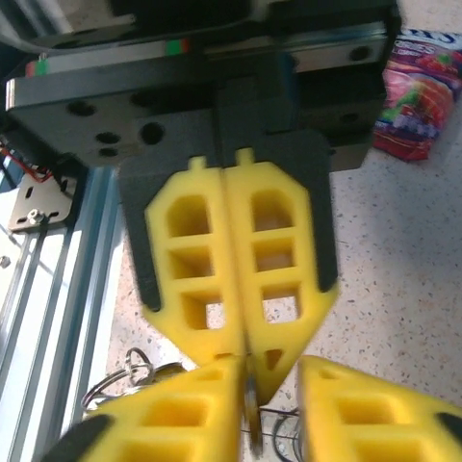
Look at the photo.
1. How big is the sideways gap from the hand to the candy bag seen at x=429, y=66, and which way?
right 14.1 centimeters
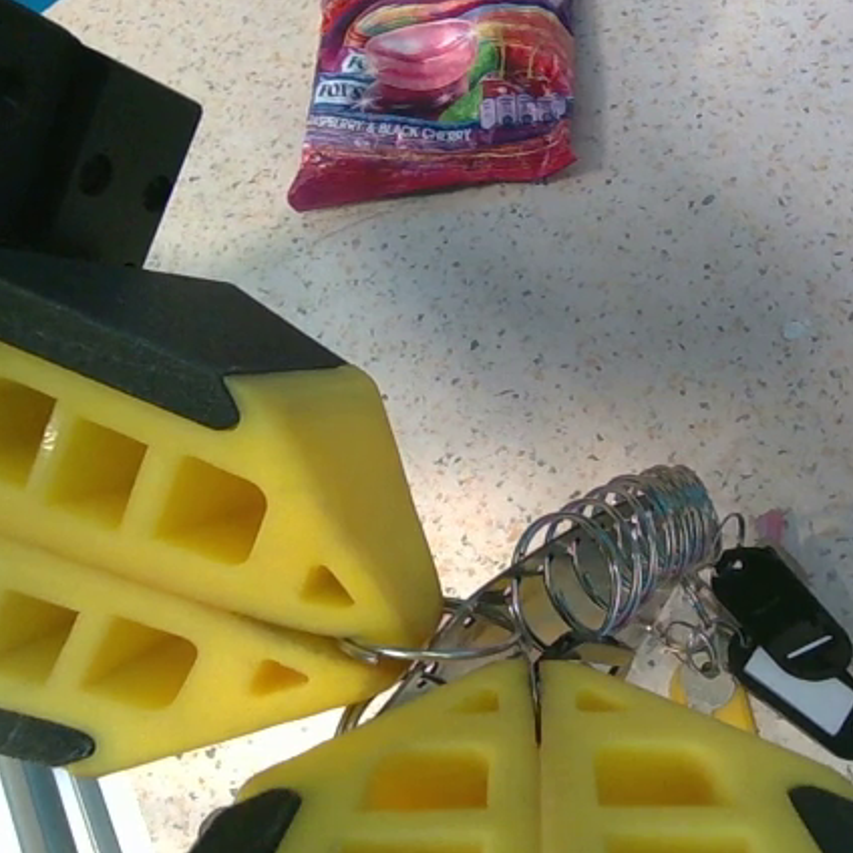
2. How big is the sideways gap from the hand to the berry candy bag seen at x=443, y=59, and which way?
left 3.9 centimeters
